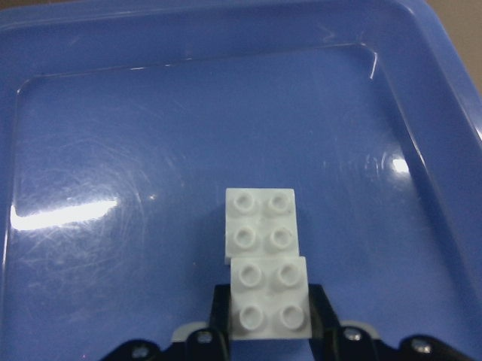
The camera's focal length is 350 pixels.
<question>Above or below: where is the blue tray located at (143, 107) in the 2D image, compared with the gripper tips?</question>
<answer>above</answer>
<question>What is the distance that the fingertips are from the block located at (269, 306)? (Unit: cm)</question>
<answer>2.1 cm</answer>
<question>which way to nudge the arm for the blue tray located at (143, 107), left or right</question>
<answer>left</answer>
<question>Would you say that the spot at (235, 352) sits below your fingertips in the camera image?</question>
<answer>yes</answer>
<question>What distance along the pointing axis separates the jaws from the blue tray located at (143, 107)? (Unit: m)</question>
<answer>0.052 m</answer>
